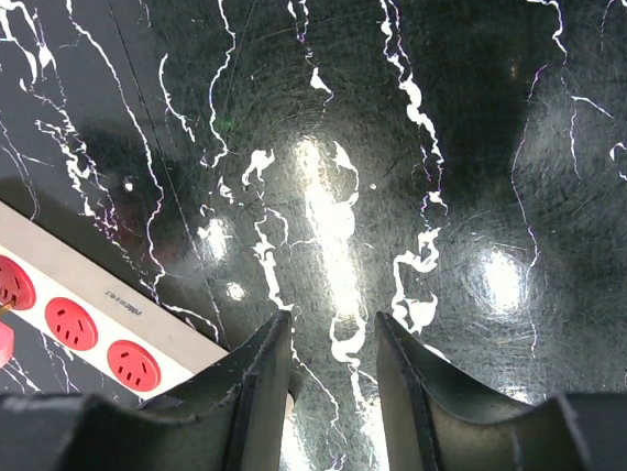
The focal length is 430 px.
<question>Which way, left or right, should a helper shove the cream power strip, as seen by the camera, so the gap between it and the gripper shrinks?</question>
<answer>right</answer>
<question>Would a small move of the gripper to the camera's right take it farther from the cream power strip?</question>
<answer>yes</answer>
